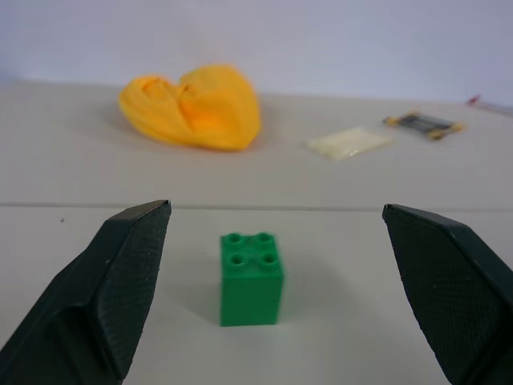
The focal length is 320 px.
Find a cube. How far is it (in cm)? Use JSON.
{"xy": [252, 277], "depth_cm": 14.9}
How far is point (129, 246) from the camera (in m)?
0.069
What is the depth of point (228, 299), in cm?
15.5
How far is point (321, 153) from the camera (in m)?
0.379
